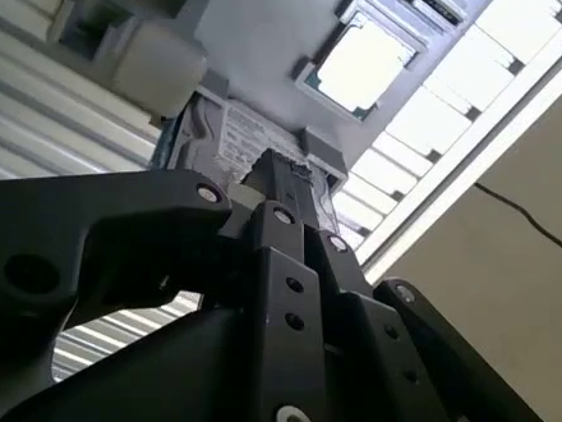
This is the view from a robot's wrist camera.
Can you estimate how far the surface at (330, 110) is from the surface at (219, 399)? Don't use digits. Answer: Twenty-nine centimetres.
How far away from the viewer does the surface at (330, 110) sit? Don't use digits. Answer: Thirty-four centimetres.
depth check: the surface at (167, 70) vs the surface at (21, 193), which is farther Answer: The surface at (167, 70).
